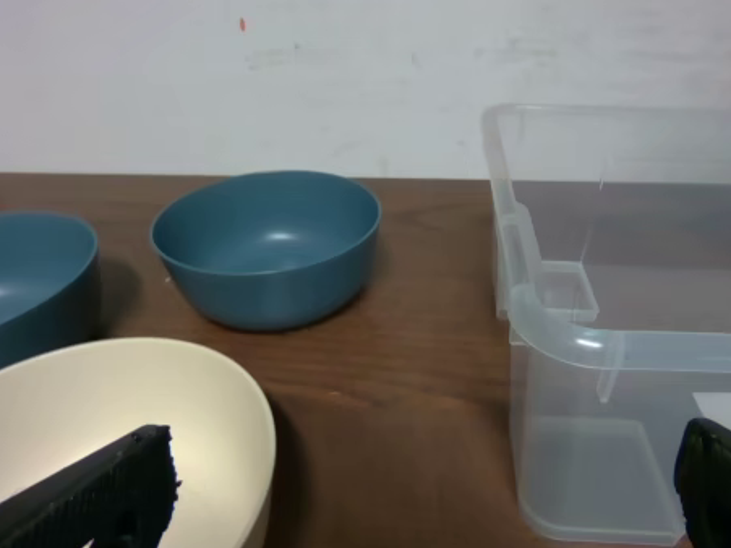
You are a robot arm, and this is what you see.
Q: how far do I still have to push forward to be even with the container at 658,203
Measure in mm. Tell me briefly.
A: Roughly 318 millimeters ahead of the tips.
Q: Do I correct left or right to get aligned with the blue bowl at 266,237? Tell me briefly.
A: I'd say left.
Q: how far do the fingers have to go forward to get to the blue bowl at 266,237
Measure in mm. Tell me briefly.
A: That'd be 360 millimeters.
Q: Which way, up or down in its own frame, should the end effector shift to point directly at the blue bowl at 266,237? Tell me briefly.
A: Go down.
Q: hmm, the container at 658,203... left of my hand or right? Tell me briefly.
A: Looks like right.
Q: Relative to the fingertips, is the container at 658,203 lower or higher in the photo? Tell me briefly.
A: The container at 658,203 is higher in the photo.
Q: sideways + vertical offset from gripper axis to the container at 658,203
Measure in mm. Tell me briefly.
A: Move 190 millimeters right and 65 millimeters down.
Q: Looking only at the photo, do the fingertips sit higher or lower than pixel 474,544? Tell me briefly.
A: In the photo, the fingertips appear higher than pixel 474,544.
